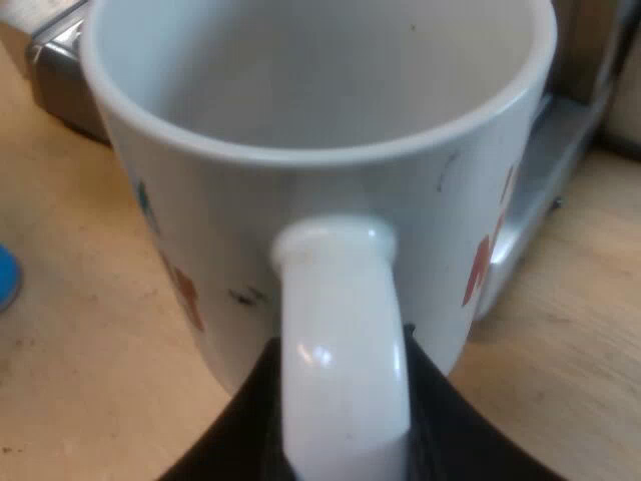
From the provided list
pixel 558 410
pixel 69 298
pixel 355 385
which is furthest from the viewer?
pixel 69 298

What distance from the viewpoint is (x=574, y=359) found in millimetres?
296

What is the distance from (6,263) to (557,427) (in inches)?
11.31

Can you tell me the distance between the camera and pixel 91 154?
40.8 cm

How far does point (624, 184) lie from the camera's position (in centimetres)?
35.9

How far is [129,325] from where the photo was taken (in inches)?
12.78

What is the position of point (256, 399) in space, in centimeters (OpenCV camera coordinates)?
(-1.0, 2.0, 8.2)

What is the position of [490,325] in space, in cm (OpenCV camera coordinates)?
(8.1, 3.7, 31.0)

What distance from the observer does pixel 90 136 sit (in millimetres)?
418

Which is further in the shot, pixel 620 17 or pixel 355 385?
pixel 620 17

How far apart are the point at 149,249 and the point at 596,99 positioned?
0.845 feet

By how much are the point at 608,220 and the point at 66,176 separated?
0.331m

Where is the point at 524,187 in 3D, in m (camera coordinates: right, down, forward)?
(0.093, -0.031, 0.295)

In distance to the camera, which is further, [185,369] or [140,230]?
[140,230]

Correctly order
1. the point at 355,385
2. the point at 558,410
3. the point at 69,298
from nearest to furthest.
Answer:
the point at 355,385, the point at 558,410, the point at 69,298

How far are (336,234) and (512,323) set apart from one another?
9.40 inches

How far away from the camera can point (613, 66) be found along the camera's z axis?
12.69 inches

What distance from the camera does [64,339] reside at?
32.2 centimetres

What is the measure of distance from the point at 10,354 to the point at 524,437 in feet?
0.843

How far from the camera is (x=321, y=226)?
9.3 centimetres

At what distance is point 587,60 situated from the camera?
305 millimetres

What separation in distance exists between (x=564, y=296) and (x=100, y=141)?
1.007ft
